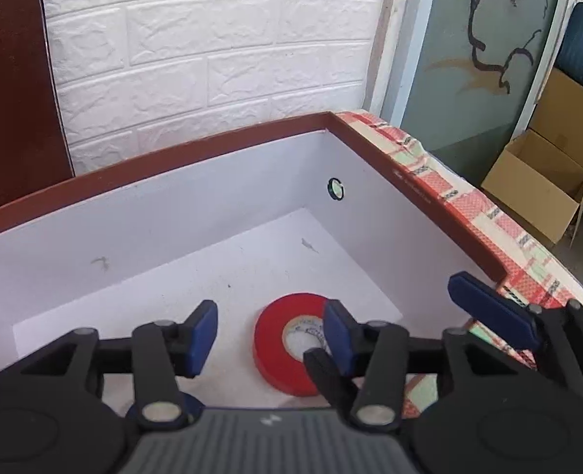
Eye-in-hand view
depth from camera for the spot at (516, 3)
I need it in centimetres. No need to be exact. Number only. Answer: 67
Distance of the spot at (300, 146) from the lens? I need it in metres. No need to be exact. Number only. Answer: 0.28
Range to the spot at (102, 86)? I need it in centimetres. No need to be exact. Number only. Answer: 33
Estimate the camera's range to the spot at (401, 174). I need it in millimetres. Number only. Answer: 236
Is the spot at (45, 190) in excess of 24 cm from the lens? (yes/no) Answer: No
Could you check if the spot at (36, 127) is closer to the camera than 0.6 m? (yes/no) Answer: Yes
